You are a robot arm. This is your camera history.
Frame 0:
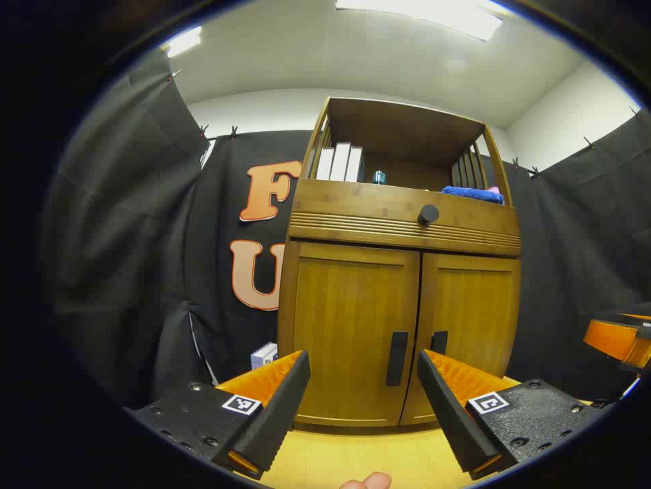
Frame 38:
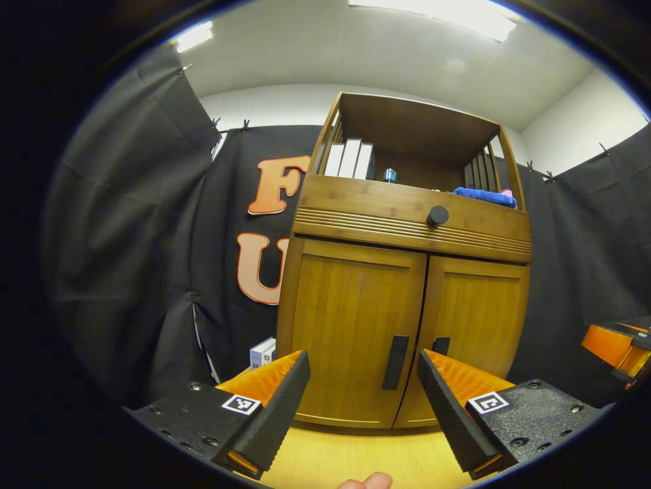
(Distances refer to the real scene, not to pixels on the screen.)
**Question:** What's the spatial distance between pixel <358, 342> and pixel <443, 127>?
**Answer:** around 837 mm

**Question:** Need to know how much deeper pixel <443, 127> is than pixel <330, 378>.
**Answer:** around 216 mm

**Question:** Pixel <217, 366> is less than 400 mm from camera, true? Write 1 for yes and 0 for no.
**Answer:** 0

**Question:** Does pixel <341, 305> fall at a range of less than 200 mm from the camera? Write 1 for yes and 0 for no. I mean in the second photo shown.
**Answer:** 0

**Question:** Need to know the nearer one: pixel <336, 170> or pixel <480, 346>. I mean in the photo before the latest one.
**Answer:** pixel <480, 346>

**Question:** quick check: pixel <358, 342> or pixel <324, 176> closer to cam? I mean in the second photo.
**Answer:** pixel <358, 342>

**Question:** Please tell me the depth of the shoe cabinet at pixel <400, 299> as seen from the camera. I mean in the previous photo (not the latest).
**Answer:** around 409 mm

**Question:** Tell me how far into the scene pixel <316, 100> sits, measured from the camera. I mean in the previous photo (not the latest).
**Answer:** around 1326 mm

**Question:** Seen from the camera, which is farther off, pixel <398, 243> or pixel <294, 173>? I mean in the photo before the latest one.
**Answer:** pixel <294, 173>

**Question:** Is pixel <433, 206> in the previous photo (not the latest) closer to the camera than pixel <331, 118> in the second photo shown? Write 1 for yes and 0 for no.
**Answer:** 1

